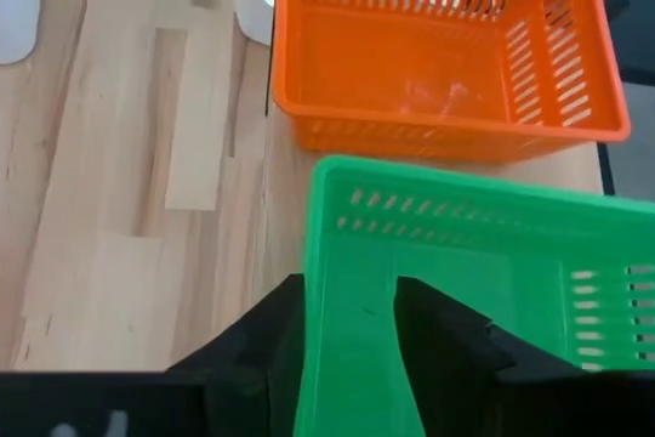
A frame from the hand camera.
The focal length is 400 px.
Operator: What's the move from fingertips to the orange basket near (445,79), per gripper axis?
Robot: Right 4.3 inches; up 2.0 inches; forward 11.9 inches
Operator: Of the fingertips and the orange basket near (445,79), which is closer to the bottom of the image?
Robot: The fingertips
